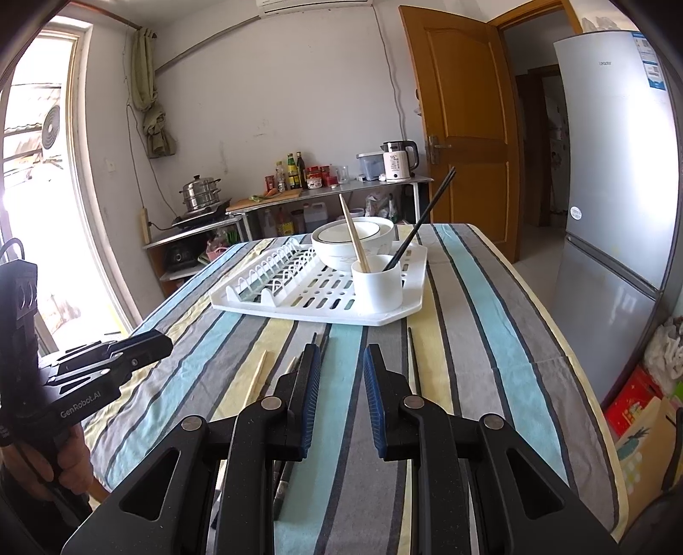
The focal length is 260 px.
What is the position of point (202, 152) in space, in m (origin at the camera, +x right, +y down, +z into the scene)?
(-1.016, -1.000, 1.575)

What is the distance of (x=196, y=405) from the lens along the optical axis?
0.846ft

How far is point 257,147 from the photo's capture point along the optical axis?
1618 mm

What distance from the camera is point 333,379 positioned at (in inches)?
11.00

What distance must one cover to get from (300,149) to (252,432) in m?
1.89

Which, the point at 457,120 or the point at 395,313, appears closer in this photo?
the point at 395,313

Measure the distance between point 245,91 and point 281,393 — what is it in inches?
80.88

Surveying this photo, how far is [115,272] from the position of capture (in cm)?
113.2

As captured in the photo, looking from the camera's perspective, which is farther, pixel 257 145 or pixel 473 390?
pixel 257 145

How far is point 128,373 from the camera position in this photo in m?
0.14

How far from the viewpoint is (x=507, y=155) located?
54.84 inches

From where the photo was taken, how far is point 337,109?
1535mm

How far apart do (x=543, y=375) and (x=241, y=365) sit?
37.0 centimetres

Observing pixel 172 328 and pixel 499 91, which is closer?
pixel 172 328

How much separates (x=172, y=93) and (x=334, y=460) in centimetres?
235.0

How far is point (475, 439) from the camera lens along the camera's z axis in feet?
0.21

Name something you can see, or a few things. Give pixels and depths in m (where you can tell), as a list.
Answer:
- white dish rack [265, 309]: 0.411 m
- silver fridge [619, 170]
- white utensil cup [378, 286]: 0.339 m

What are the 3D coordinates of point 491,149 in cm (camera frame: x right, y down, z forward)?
(102.9, -92.6, 137.8)
